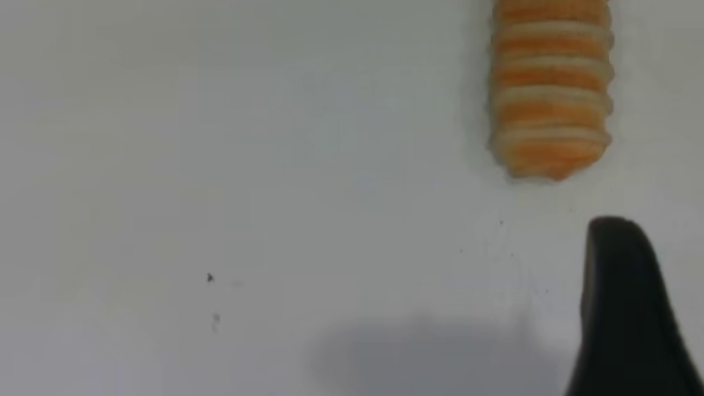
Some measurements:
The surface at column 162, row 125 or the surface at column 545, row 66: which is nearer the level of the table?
surface at column 162, row 125
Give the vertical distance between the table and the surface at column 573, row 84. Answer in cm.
4.1
